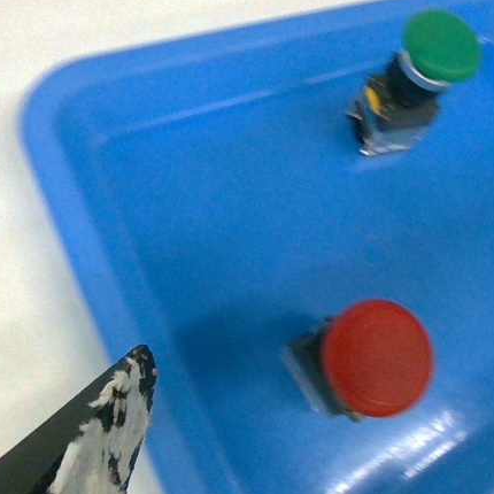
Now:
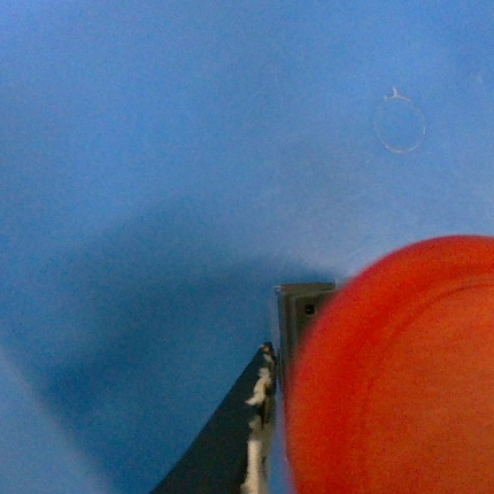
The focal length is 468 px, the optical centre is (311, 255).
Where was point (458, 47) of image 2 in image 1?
[416, 220]
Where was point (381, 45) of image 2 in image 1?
[376, 215]
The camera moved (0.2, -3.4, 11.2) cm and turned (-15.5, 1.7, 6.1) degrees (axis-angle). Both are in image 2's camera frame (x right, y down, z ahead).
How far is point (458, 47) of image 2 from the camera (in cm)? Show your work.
In image 1: (416, 220)
Lens distortion: small
Corrected for the turn = (416, 220) rotated by (15.5, -1.7, -6.1) degrees = (396, 76)
Parallax in x = 396 - 458 = -62 px
Pixels from centre = 396 - 311 = 85 px
Depth = (focal length * move right - pixels from centre * move ahead) / parallax = (468 * 0.2 - 85 * 11.2) / (-62) = (93.6 - 952) / (-62) = -858.4 / (-62) = 13.8 cm
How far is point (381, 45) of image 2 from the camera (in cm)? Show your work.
In image 1: (376, 215)
Lens distortion: small
Corrected for the turn = (376, 215) rotated by (15.5, -1.7, -6.1) degrees = (354, 75)
Parallax in y = 75 - 45 = 30 px
Pixels from centre = 75 - 255 = -180 px
Depth = (focal length * move down - pixels from centre * move ahead) / parallax = (468 * (-3.4) - (-180) * 11.2) / 30 = (-1591.2 - (-2016)) / 30 = 424.8 / 30 = 14.2 cm
